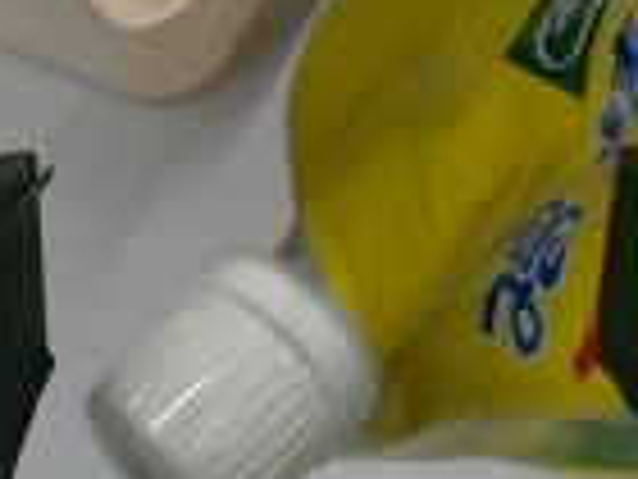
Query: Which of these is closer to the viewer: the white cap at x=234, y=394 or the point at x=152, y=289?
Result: Should be the white cap at x=234, y=394.
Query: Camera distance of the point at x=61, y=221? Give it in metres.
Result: That's 0.285 m.
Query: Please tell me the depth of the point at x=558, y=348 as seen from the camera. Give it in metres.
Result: 0.142 m.
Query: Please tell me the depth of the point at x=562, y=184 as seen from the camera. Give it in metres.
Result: 0.100 m or so.
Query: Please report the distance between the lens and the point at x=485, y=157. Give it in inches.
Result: Estimated at 3.5 in.
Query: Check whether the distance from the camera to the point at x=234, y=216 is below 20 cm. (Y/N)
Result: N
